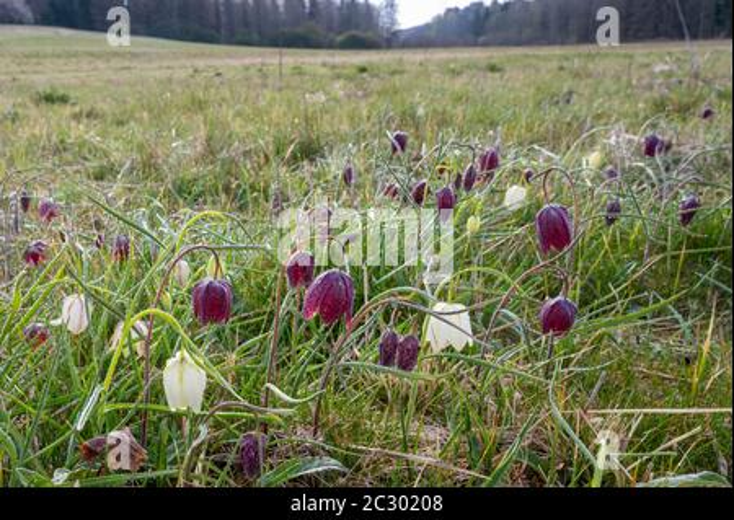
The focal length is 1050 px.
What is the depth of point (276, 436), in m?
0.770
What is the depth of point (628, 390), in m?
0.849
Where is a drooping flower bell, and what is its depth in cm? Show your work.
Location: (185, 383)
Edges: (178, 351), (188, 408)
Span in the image = sqrt((188 - 178)^2 + (408 - 351)^2) = 58 px
Real span ≈ 3.8 cm
Distance from the camera = focal length * real span / span in the image = 1050 * 3.8 / 58 = 68.8 cm
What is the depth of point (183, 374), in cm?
69.0
